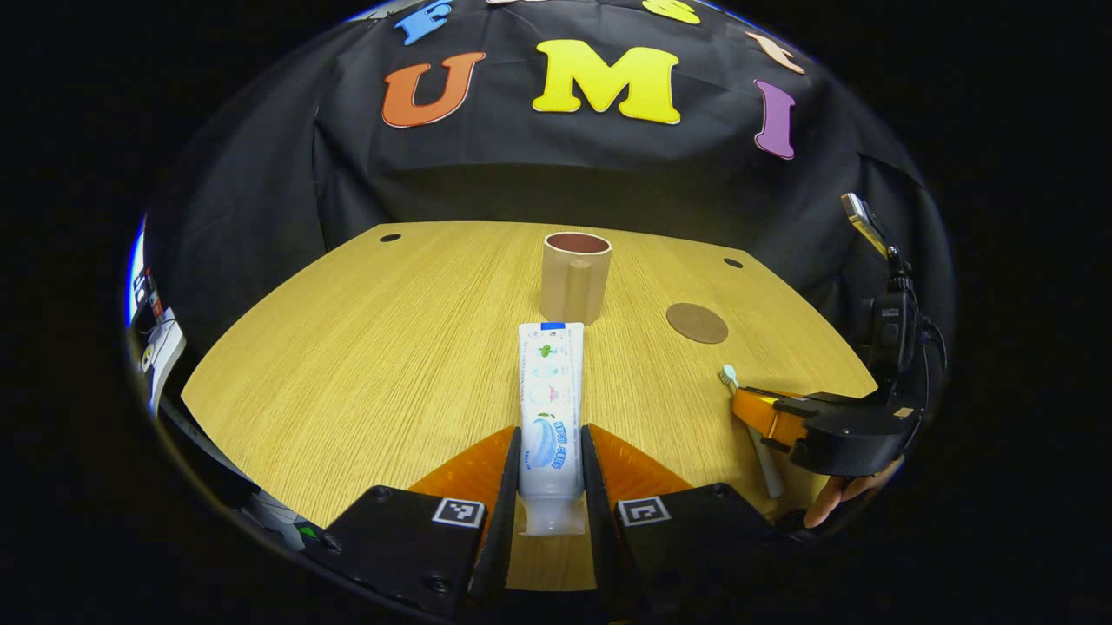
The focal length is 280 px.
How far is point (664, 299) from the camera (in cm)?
38.6
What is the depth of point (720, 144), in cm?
44.9
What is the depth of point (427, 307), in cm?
33.3
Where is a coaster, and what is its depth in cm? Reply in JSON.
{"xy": [697, 322], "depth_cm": 34.3}
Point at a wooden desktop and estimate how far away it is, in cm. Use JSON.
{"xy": [373, 348], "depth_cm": 26.1}
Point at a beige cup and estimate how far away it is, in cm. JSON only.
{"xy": [575, 276], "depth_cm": 26.4}
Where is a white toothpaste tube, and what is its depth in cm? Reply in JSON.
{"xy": [550, 382], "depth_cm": 14.4}
